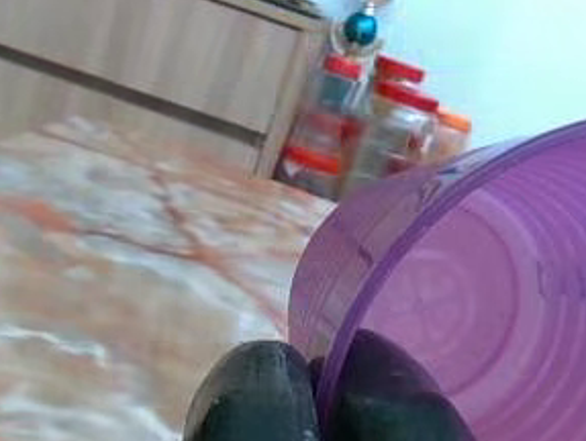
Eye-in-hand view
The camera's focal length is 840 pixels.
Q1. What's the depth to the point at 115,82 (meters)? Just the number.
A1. 1.20

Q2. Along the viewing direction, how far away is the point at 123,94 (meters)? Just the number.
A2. 1.21

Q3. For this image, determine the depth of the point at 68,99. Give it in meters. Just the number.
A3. 1.22

